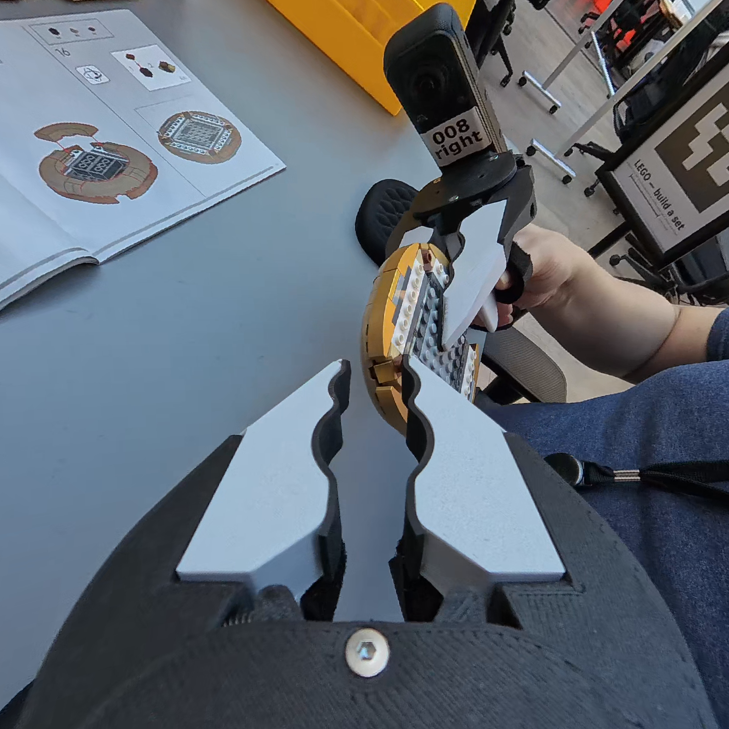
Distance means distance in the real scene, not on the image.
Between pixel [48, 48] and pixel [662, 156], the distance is 87.0 cm.
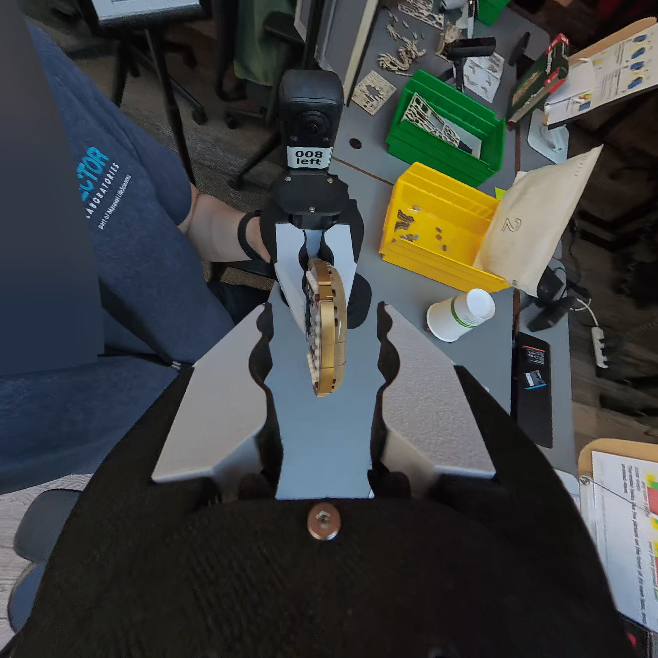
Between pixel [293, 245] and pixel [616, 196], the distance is 336.3 cm.
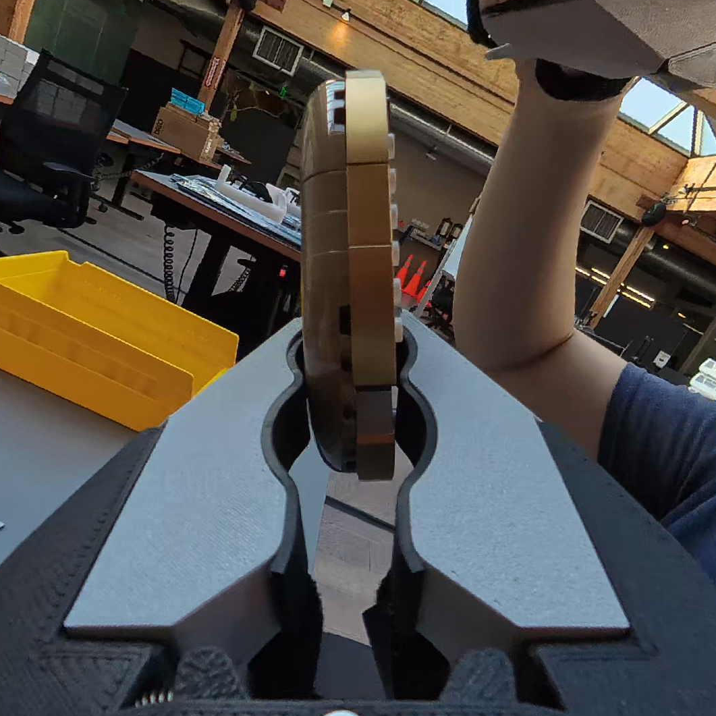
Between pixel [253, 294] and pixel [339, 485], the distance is 94.9 cm.
